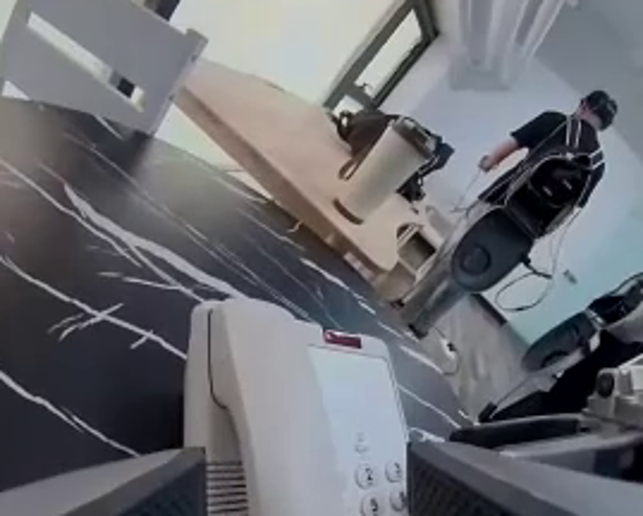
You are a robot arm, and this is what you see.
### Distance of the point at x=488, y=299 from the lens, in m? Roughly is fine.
4.05m

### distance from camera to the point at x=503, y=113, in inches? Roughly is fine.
139in

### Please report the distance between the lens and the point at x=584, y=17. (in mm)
2941mm

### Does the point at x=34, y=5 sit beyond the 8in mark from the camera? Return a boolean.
true

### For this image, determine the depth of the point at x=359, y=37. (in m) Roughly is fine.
2.20m

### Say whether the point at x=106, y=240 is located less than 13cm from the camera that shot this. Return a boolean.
false

